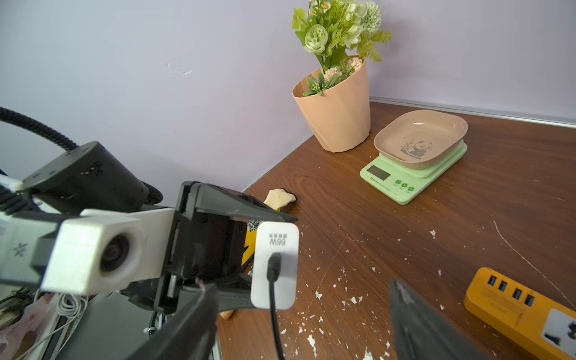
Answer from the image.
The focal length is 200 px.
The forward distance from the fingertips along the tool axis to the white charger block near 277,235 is 0.05 meters.
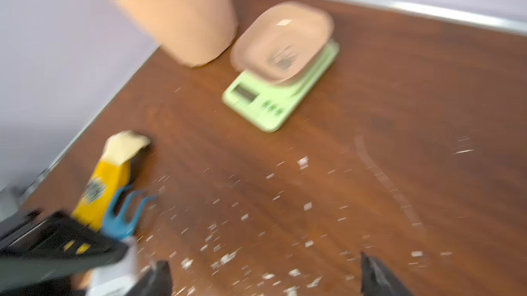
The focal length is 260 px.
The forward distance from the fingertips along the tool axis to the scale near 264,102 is 0.35 meters.
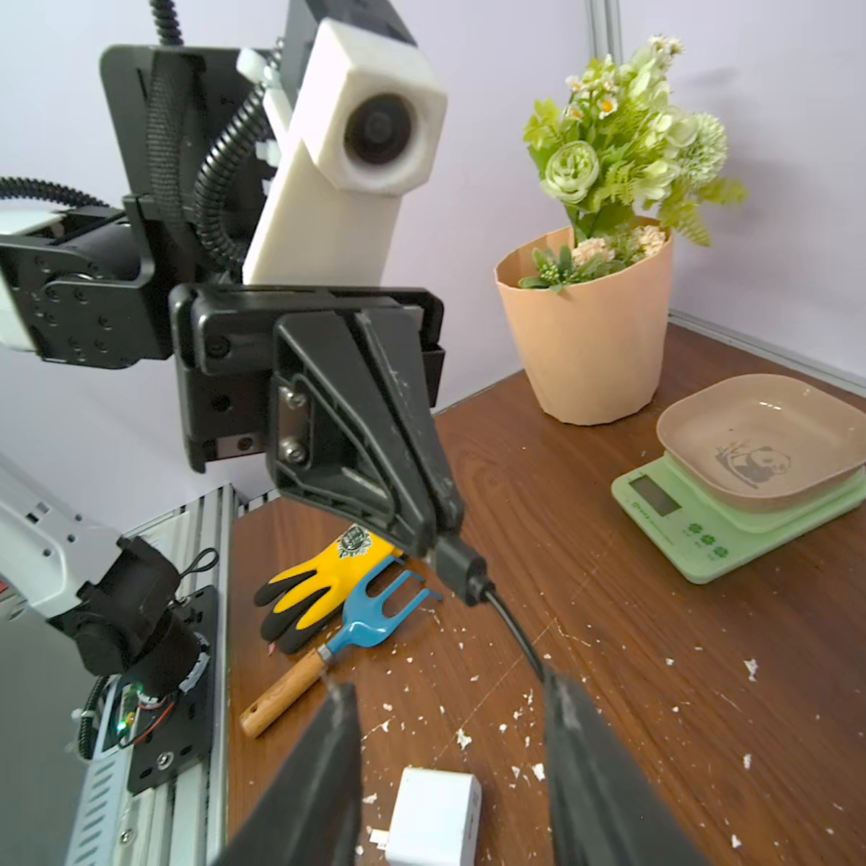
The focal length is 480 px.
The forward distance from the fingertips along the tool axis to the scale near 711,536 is 0.28 meters.
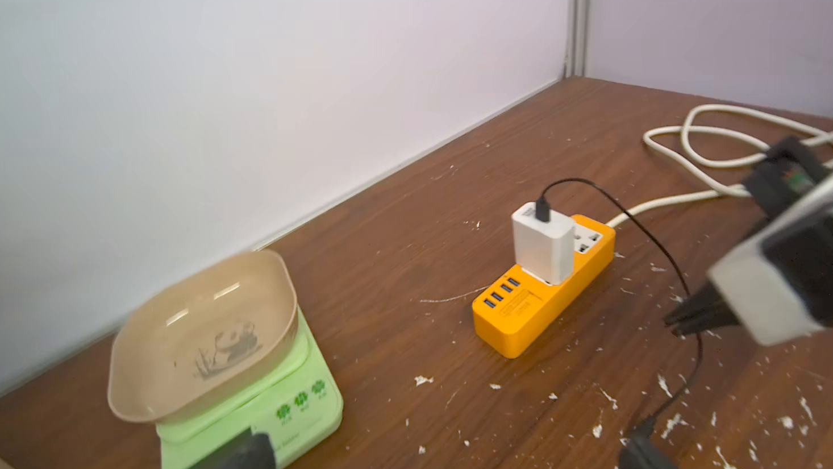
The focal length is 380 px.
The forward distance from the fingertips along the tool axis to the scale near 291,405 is 0.15 meters.
